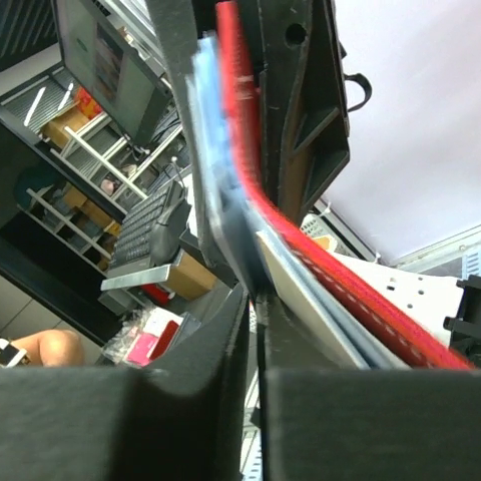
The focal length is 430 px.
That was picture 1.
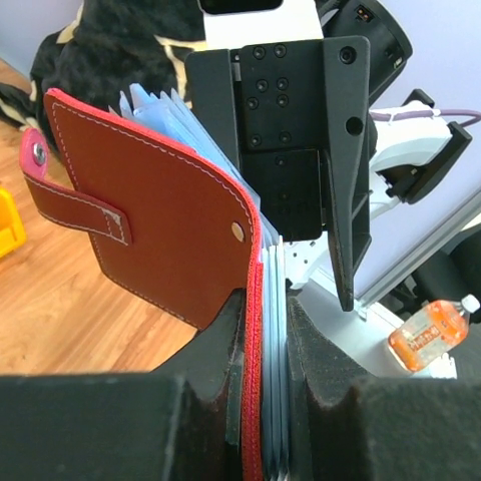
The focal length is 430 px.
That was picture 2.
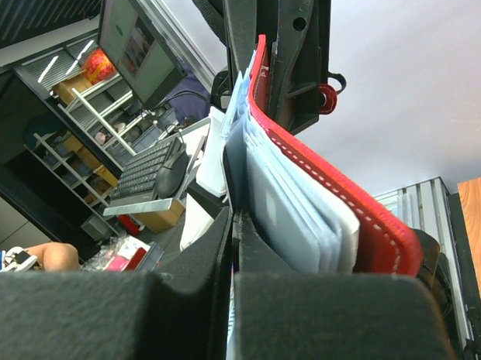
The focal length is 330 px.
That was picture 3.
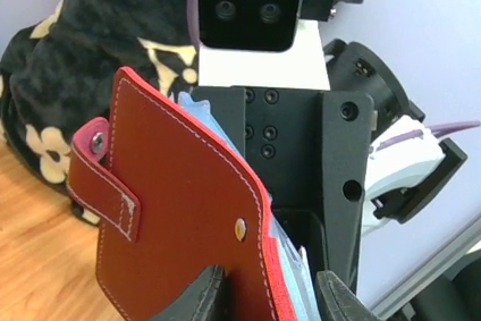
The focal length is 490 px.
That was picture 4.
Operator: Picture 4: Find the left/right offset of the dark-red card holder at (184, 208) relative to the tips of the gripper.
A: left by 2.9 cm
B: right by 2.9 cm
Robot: A
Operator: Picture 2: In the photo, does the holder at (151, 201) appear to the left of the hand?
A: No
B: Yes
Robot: B
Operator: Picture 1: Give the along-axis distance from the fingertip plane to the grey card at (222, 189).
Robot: 0.7 cm
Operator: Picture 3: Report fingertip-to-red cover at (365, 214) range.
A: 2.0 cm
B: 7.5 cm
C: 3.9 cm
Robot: B
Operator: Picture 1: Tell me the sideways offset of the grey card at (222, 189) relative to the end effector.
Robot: left by 0.9 cm
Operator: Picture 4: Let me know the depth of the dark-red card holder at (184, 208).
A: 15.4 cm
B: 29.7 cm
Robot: A
